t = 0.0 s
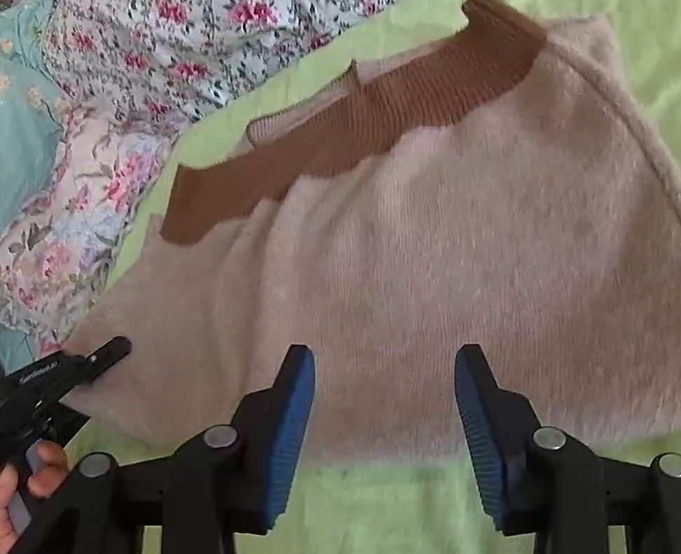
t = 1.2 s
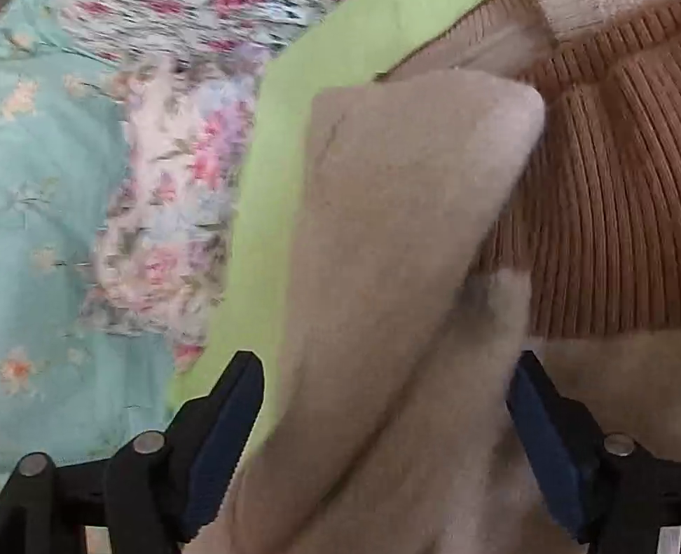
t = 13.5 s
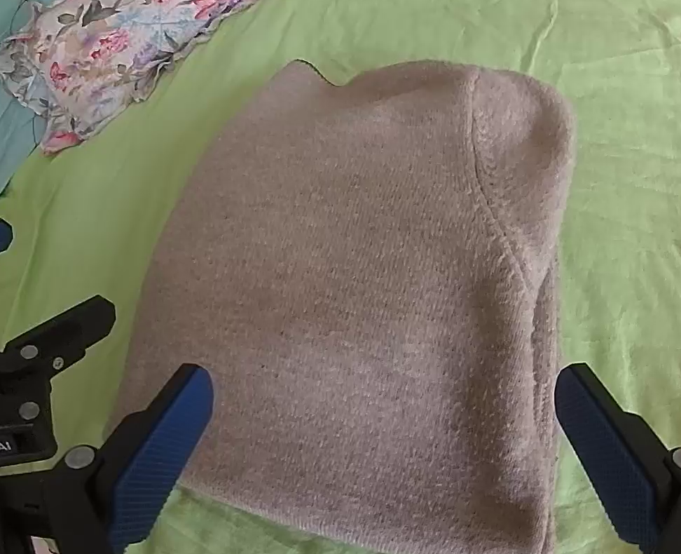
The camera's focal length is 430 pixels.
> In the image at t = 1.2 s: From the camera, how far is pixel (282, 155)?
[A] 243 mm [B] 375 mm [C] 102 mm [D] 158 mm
B
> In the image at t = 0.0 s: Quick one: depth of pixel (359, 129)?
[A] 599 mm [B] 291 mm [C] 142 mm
B
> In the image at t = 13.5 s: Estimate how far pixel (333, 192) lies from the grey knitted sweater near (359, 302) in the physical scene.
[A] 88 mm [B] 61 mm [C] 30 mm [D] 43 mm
B
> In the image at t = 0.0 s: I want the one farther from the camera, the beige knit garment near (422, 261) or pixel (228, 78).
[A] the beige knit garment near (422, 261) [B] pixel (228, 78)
B
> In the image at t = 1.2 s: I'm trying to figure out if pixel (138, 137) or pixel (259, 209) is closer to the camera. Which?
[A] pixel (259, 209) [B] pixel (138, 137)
A
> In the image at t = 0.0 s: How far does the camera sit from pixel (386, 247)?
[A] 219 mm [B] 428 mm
A
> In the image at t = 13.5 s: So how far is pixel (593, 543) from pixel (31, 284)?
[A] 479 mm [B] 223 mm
A
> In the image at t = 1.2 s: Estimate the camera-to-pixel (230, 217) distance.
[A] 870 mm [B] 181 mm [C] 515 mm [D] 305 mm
C
